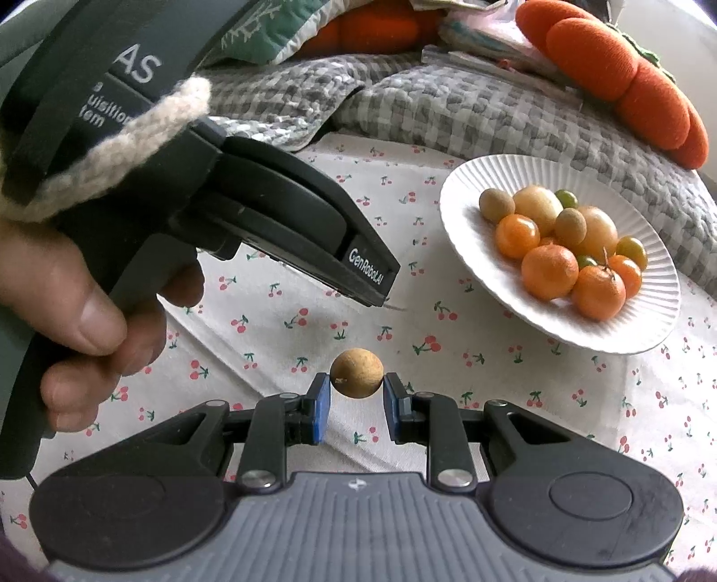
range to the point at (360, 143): 35.5 centimeters.
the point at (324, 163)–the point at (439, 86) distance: 16.9 centimeters.
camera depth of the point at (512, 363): 19.2 centimeters.
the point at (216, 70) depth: 48.0 centimeters.
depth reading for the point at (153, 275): 9.4 centimeters.
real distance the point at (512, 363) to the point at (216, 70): 67.0 centimeters.
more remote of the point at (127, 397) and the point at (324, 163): The point at (324, 163).
